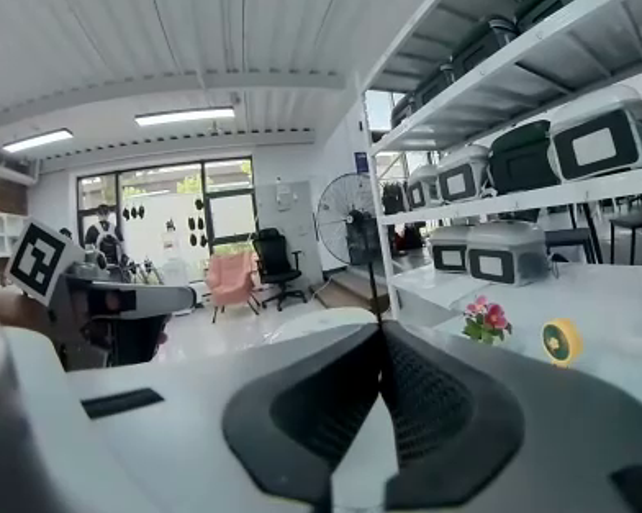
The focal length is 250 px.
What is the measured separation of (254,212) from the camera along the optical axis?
16.335 ft

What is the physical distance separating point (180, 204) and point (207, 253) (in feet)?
3.501

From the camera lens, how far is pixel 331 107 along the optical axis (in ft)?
11.837

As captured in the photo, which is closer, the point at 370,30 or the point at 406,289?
the point at 406,289

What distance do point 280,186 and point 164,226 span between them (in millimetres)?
2370

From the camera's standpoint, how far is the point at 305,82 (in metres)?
2.719

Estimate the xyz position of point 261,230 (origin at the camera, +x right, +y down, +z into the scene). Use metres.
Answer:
(-1.019, -0.423, 4.261)

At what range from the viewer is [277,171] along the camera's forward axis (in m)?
4.823

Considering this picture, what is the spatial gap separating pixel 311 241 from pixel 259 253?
97.9 cm

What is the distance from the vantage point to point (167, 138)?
14.154 ft

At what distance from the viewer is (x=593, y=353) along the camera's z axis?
0.343 metres

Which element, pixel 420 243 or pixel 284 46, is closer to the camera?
pixel 284 46

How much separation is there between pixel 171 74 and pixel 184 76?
0.556ft

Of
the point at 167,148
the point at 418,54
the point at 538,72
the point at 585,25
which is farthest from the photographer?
the point at 167,148

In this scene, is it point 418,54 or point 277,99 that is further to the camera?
point 277,99

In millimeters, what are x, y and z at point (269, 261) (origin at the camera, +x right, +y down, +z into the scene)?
(-818, 86, 4048)

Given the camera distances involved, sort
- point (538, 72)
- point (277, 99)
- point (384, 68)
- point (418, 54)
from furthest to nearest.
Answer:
point (277, 99) → point (384, 68) → point (418, 54) → point (538, 72)

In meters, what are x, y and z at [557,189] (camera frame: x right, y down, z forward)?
(0.584, -0.142, 0.419)

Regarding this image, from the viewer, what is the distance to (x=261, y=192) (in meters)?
4.451

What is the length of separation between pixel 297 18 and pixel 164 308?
271.1 centimetres

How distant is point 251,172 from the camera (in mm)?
4913

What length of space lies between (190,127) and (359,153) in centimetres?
347.0

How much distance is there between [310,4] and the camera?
153.9 centimetres
